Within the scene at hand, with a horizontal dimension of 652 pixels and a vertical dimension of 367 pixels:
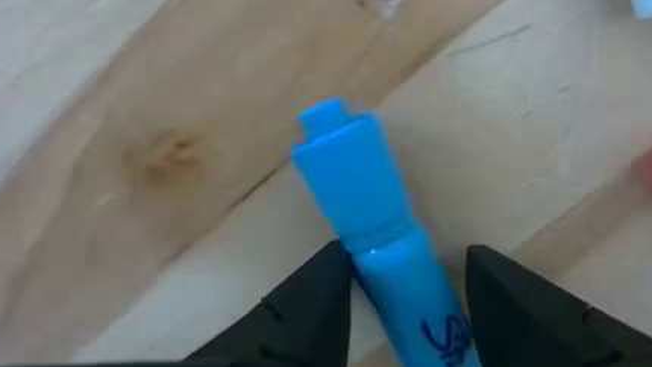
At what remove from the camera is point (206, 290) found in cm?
12.0

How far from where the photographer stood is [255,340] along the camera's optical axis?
0.065 m

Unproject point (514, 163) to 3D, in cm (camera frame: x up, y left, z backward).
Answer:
(0.5, -4.2, -10.5)

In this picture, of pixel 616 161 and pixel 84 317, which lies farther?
pixel 84 317

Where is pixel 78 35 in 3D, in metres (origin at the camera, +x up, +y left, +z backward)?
(0.031, 0.052, -0.108)

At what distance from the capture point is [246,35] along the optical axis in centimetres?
10.4

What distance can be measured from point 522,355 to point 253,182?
0.216 ft

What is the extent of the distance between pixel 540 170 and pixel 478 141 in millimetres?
16

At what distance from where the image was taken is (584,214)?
106mm

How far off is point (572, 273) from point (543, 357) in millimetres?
50

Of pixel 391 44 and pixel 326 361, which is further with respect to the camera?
pixel 391 44

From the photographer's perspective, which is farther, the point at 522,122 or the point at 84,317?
the point at 84,317

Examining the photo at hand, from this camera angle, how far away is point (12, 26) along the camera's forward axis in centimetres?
10.9

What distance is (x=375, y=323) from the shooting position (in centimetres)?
11.8

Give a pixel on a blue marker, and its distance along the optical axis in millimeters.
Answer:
(372,205), 96 millimeters

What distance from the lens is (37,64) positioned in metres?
0.111

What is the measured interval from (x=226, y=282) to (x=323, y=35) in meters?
0.061

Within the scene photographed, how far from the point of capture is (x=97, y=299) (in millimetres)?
123
